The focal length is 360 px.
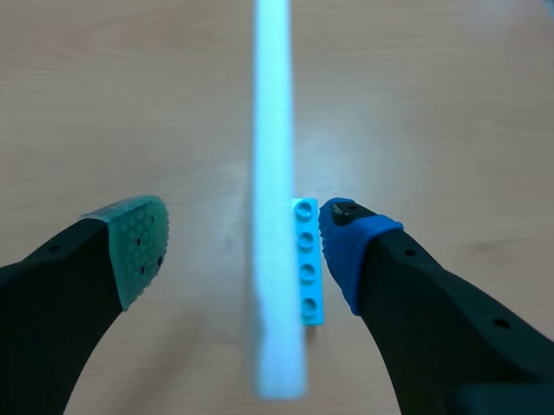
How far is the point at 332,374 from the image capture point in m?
0.193

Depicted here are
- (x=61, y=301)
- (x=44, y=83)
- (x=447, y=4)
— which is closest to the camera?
(x=61, y=301)

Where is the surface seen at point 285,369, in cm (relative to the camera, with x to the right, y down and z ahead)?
(0.4, 8.7, 19.2)

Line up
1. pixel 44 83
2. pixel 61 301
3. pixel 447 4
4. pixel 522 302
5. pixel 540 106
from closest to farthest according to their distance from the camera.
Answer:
pixel 61 301 → pixel 522 302 → pixel 44 83 → pixel 540 106 → pixel 447 4

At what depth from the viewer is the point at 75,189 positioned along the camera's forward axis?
21.6cm

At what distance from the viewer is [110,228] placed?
107 millimetres

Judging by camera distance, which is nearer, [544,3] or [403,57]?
[403,57]

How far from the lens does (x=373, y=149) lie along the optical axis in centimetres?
24.7

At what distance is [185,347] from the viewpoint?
0.625ft

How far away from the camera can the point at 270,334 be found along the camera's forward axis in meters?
0.198

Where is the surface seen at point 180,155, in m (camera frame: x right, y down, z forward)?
(-0.063, -0.034, 0.231)

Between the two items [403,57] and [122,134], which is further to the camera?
[403,57]

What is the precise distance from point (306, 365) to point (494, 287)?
12.6cm

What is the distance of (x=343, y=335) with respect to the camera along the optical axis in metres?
0.201

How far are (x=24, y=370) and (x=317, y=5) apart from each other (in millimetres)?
310

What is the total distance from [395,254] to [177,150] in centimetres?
17.5

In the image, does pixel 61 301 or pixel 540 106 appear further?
pixel 540 106

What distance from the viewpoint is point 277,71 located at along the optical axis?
0.864 feet

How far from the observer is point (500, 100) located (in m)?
0.270

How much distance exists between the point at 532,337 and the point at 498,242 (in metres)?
0.192

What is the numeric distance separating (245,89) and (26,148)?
5.82 inches

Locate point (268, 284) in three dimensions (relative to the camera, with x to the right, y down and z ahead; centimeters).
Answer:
(-0.5, 4.4, 20.8)

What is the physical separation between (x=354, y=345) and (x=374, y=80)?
0.191 m
